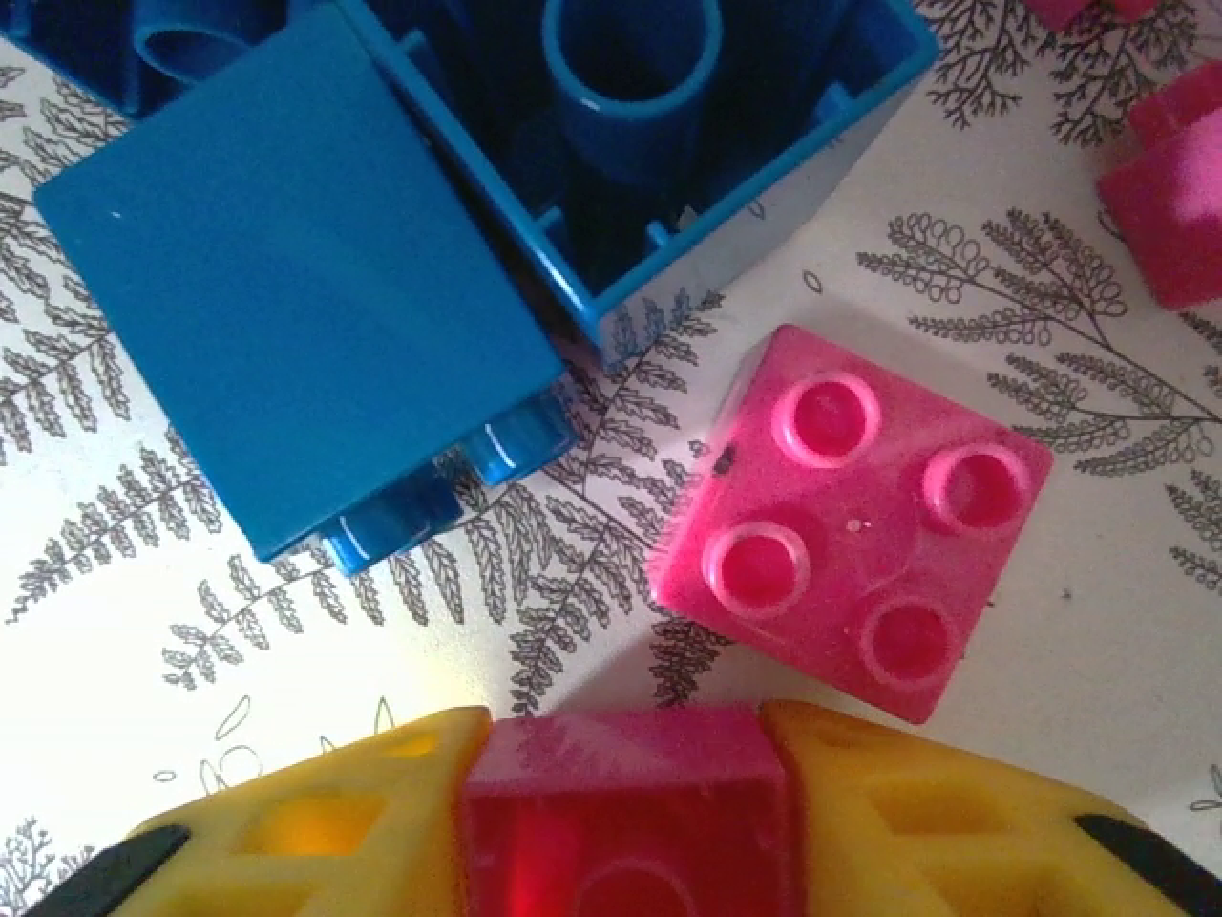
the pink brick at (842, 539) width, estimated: 3 centimeters.
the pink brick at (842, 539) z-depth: 7 centimeters.
